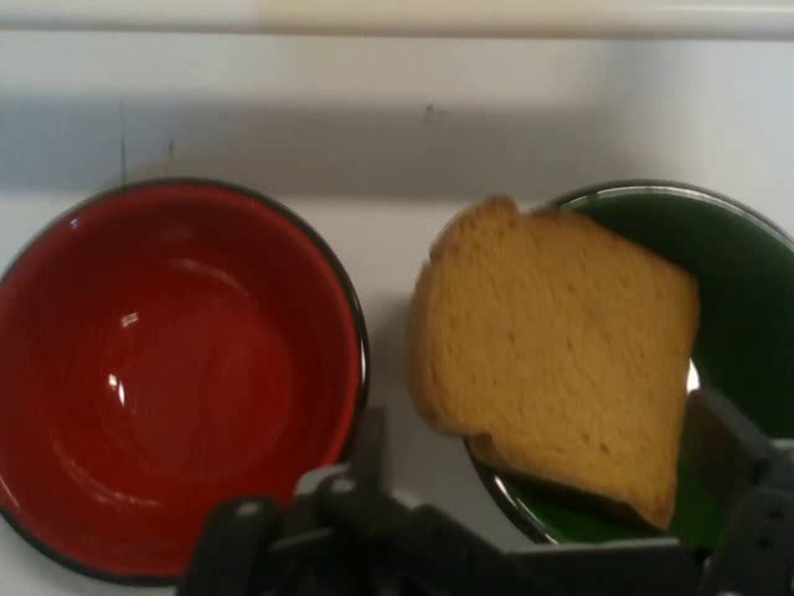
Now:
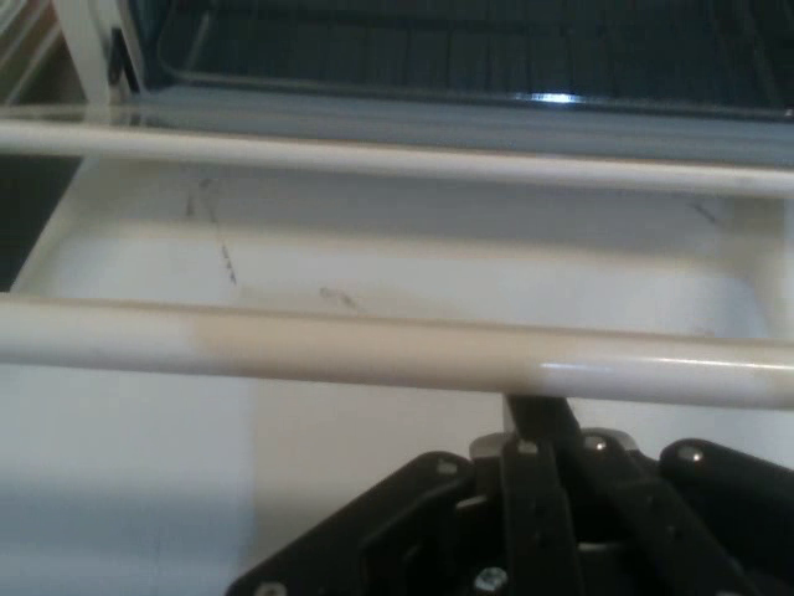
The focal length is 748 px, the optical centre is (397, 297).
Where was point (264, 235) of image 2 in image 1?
out of view
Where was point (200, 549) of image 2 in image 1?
[153, 103]
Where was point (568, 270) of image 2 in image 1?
out of view
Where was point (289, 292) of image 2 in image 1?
out of view
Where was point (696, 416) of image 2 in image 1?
out of view
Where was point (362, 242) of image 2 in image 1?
out of view
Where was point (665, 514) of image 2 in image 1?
on the gripper
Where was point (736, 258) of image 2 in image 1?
out of view
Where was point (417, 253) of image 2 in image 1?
out of view
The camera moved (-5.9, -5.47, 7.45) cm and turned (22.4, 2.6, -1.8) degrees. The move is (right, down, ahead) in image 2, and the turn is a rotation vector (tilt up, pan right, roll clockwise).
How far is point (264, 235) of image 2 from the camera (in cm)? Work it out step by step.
Match in image 1: out of view, so can't triangulate
Depth by eye ~ 40.8 cm
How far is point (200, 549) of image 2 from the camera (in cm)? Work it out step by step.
Match in image 1: (153, 103)
Lens distortion: small
Corrected for the turn = (153, 103) rotated by (-22.4, -2.6, 1.8) degrees = (123, 392)
Shift in y = 392 - 549 = -157 px
Pixels from centre = 392 - 297 = 95 px
Depth = (focal length * move down - pixels from centre * move ahead) / shift = (748 * (-5.47) - 95 * 7.45) / (-157) = (-4091.56 - 707.75) / (-157) = -4799.31 / (-157) = 30.6 cm
